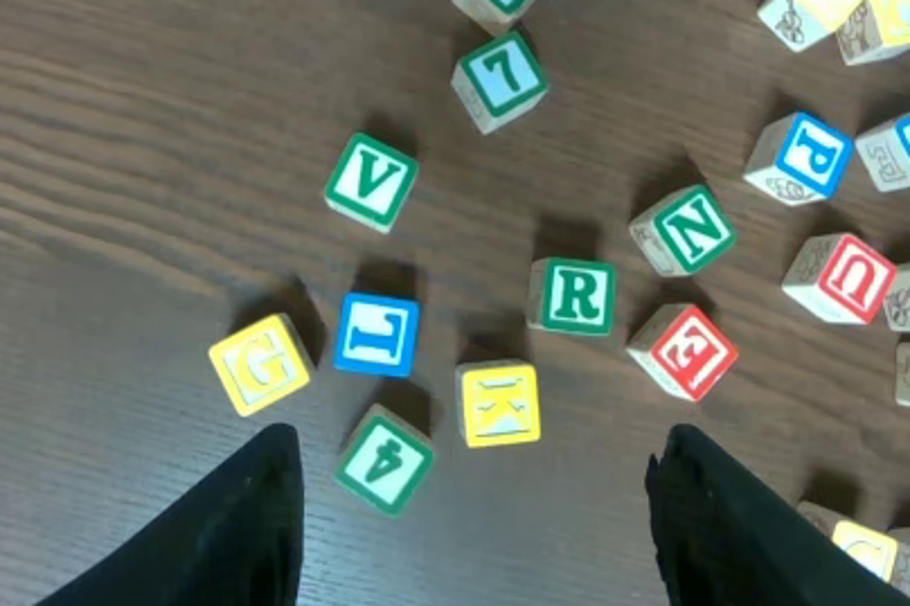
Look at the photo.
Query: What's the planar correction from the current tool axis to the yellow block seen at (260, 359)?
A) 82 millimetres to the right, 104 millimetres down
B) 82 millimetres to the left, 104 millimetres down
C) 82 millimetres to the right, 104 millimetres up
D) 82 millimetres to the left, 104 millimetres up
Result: B
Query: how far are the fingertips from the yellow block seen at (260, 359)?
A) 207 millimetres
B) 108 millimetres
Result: A
